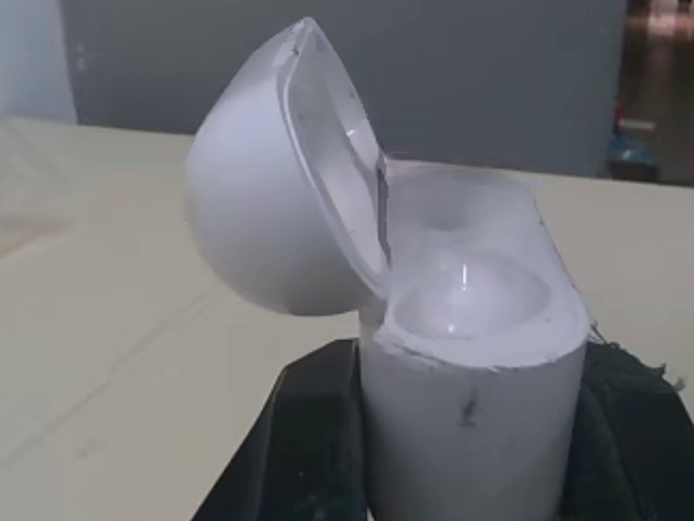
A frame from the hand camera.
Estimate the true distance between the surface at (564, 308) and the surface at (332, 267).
22 mm
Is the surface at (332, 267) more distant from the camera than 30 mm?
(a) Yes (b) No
(a)
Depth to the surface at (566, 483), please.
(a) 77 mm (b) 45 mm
(a)
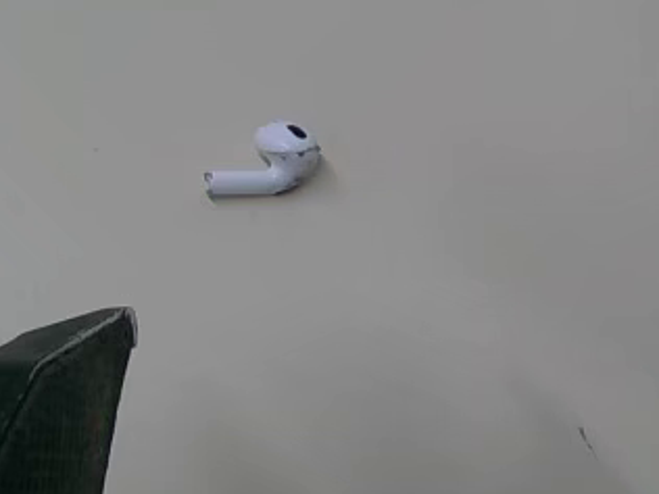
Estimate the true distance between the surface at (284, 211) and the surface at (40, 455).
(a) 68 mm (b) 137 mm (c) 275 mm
(b)
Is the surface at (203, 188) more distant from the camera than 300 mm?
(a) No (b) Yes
(a)
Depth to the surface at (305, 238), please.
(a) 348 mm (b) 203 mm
(b)
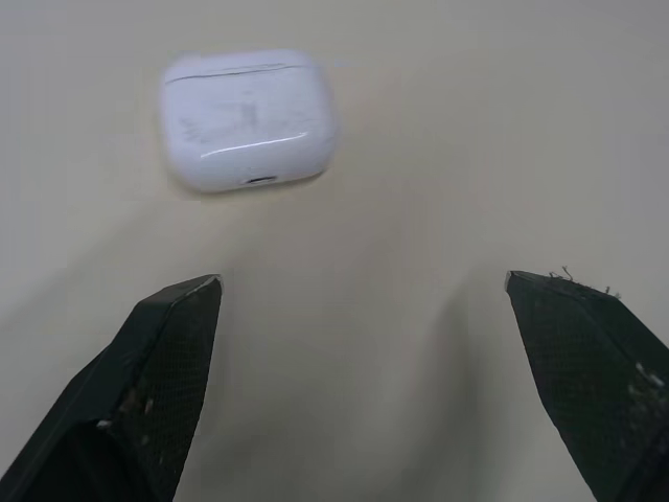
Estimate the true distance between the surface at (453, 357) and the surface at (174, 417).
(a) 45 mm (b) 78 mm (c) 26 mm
(b)
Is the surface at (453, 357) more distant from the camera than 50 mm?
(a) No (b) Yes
(b)
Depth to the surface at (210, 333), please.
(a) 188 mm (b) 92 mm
(b)
